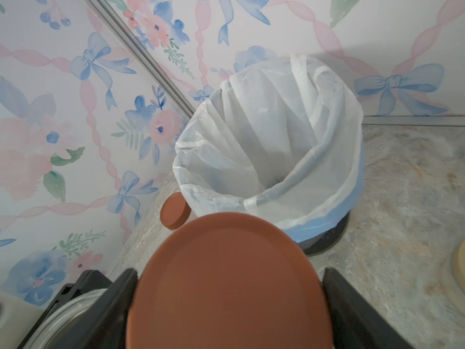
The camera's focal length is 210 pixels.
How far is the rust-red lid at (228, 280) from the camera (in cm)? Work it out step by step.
Physical size ≈ 7.3 cm
Edge pixels: (139, 280), (319, 280)
Size in the image = 319 − 139 = 180 px
Distance = focal length × physical size / size in the image = 210 × 7.3 / 180 = 8.5 cm
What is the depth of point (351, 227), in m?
0.404
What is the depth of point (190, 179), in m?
0.289
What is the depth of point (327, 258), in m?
0.397
